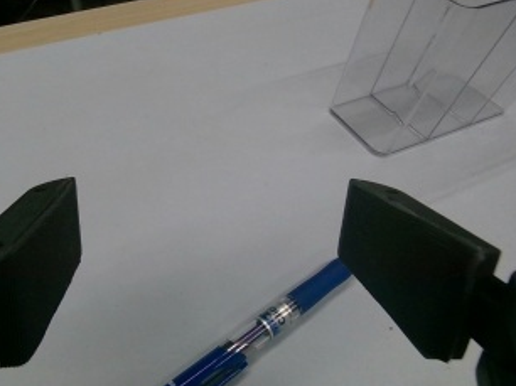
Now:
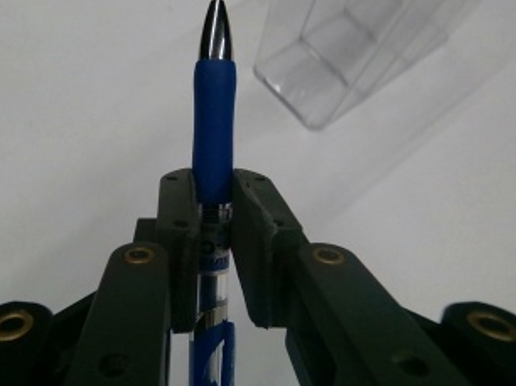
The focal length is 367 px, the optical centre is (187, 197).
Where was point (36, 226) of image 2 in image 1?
[136, 183]
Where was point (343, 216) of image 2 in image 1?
hidden
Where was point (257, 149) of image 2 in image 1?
[328, 161]
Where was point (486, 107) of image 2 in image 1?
out of view
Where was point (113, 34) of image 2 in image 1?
[219, 74]
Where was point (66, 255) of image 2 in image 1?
[156, 206]
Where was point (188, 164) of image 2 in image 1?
[267, 162]
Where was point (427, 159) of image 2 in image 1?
[485, 193]
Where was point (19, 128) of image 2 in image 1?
[137, 119]
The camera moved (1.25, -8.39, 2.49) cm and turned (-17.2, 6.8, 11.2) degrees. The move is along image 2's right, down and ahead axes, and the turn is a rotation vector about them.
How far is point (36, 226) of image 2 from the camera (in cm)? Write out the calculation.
Match in image 1: (136, 183)
Lens distortion: small
With the camera's turn undone = (136, 183) rotated by (17.2, -6.8, -11.2) degrees = (73, 83)
Shift in y = 83 - 226 = -143 px
Pixels from centre = 83 - 197 = -114 px
Depth = (focal length * move down - pixels from centre * move ahead) / shift = (367 * (-8.39) - (-114) * 2.49) / (-143) = (-3079.13 - (-283.86)) / (-143) = -2795.27 / (-143) = 19.5 cm
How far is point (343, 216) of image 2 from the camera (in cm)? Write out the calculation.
Match in image 1: hidden, so can't triangulate
Depth by eye ≈ 19.5 cm
